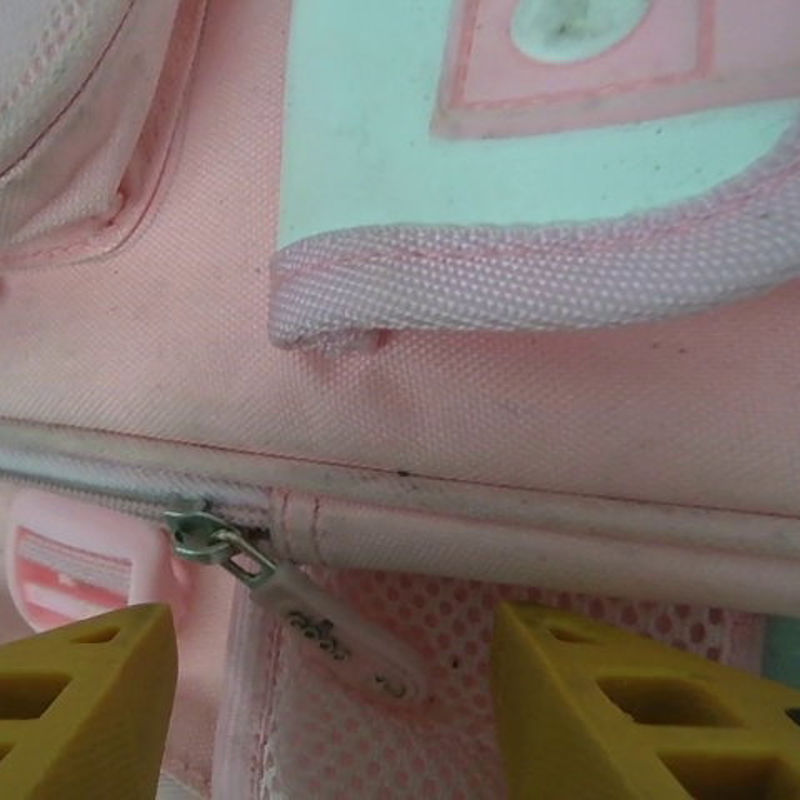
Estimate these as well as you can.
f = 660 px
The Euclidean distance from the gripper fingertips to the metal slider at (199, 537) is 0.9 inches.
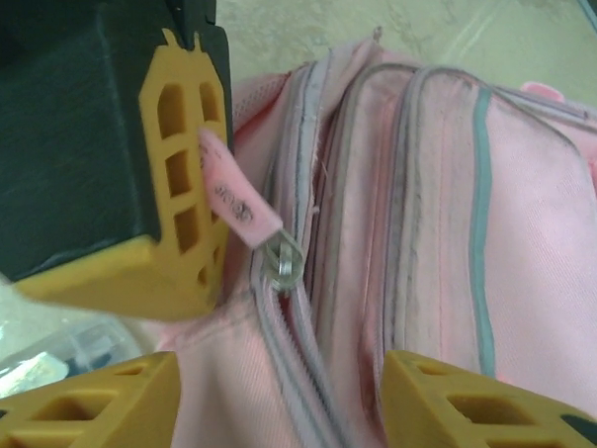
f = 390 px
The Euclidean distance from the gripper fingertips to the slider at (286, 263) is 1.1 inches.
